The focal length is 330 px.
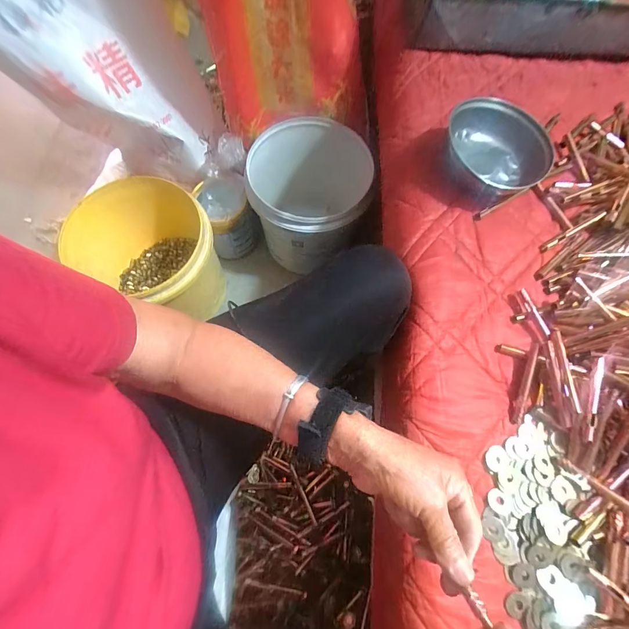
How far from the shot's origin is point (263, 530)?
0.56m

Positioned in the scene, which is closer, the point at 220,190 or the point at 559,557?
the point at 559,557

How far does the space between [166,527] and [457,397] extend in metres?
0.31

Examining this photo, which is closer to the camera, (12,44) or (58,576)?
(58,576)

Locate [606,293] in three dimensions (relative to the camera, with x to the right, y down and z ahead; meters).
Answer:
(0.330, -0.024, 0.377)

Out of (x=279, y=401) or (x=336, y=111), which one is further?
(x=336, y=111)

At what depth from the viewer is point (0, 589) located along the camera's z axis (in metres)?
0.17

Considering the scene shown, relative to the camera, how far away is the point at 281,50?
2.215 feet

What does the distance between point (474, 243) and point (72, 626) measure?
0.50 metres

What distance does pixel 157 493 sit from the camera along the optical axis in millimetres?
294

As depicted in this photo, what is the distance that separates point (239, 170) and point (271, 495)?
719 millimetres

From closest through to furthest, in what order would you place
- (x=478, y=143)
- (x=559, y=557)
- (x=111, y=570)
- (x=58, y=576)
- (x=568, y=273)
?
1. (x=58, y=576)
2. (x=111, y=570)
3. (x=559, y=557)
4. (x=568, y=273)
5. (x=478, y=143)

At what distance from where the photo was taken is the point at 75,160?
4.056 feet

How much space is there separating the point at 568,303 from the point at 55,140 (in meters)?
1.68

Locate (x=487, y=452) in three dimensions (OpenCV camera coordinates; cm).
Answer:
(18.0, 14.5, 34.8)

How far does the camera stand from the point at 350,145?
0.79m

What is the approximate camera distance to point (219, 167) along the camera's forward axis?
0.85 metres

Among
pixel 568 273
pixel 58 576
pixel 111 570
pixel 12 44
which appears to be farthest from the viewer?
pixel 12 44

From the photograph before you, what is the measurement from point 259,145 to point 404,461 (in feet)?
2.36

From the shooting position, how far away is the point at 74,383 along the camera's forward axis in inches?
8.82

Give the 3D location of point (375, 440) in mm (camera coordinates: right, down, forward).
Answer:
(49, 102, 269)

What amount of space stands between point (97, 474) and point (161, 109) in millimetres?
823

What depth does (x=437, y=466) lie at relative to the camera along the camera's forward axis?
26.5 centimetres
